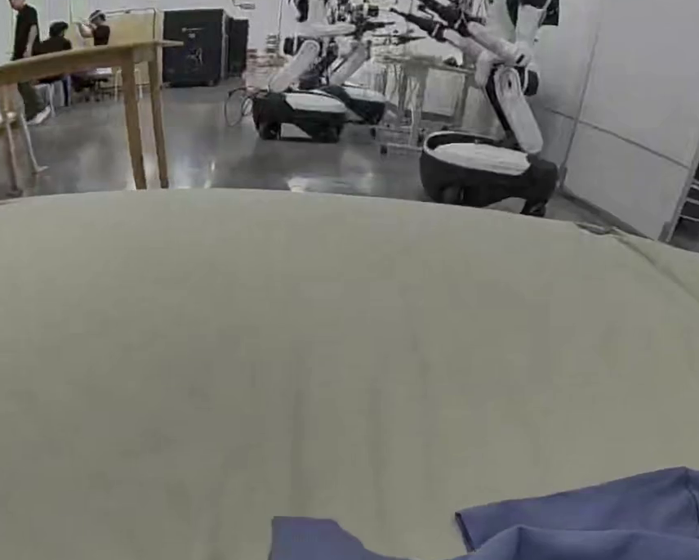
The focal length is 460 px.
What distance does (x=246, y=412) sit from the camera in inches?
12.66

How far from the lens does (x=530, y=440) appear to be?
328mm

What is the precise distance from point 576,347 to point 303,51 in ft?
11.127

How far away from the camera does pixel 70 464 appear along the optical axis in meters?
0.256

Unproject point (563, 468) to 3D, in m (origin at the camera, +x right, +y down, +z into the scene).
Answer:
(0.162, 0.134, 0.302)

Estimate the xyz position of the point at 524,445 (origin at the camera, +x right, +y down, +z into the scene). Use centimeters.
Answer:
(13.5, 12.1, 32.2)

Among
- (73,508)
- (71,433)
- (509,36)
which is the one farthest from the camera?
(509,36)

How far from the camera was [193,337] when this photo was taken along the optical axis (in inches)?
15.74

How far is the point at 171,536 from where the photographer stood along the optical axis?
221 mm

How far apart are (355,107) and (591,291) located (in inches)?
165.37

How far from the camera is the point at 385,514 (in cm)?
25.4

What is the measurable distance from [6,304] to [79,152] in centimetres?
349.6

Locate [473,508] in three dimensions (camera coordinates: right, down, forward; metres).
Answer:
(0.080, 0.141, 0.260)

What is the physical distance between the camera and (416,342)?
431 millimetres

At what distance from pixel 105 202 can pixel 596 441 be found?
79.1 cm

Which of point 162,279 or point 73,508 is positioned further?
point 162,279

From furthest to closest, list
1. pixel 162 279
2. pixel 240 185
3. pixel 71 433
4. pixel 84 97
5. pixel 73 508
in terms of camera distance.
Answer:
pixel 84 97, pixel 240 185, pixel 162 279, pixel 71 433, pixel 73 508

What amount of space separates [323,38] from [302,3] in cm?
31.3

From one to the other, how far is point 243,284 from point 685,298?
28.16 inches

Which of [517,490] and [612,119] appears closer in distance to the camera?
[517,490]

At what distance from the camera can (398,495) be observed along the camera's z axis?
0.268m

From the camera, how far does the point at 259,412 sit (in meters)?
0.323
